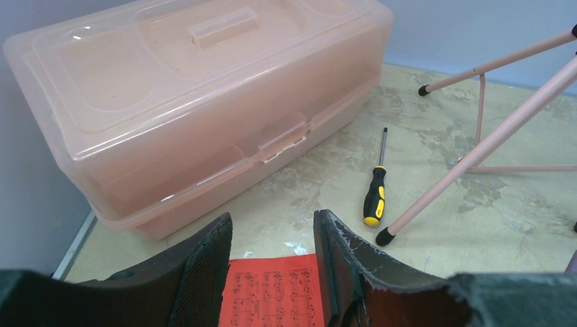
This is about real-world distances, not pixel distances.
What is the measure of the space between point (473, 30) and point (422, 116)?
0.213m

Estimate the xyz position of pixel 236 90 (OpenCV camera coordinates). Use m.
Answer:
(-0.055, -0.074, 0.287)

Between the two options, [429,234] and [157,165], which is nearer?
[157,165]

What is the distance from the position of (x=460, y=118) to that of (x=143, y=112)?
1.844ft

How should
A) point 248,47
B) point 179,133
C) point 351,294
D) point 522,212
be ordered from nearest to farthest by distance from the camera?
point 351,294 → point 179,133 → point 248,47 → point 522,212

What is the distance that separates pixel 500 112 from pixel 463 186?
22.5 cm

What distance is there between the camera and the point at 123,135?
241mm

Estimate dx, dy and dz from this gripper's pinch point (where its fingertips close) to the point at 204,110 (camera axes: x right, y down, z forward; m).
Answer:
(-0.076, -0.078, 0.127)

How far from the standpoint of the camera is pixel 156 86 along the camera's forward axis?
26.7 cm

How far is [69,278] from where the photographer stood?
363mm

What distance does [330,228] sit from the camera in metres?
0.120

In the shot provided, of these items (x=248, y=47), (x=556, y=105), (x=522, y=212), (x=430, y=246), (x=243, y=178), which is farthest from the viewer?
(x=556, y=105)

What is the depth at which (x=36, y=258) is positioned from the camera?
371 mm

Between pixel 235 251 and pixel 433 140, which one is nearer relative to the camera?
pixel 235 251

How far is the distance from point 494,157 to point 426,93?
173mm

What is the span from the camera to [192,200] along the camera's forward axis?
0.349 metres

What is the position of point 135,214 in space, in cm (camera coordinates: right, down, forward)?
(-16.3, 4.9, 29.9)

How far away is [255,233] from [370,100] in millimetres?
347

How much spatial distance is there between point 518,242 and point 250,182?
417mm

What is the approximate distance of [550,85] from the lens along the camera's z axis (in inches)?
11.22

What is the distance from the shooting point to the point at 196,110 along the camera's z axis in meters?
0.270

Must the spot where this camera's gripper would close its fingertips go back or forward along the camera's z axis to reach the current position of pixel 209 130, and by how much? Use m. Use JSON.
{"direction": "forward", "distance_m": 0.150}

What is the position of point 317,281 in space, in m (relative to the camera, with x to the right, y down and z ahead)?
(0.032, 0.151, 0.384)

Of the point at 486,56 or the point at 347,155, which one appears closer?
the point at 347,155

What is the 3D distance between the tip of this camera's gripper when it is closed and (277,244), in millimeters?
277

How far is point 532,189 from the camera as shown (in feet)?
1.625

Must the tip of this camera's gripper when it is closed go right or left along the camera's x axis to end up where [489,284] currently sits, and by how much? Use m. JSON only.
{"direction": "right", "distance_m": 0.031}
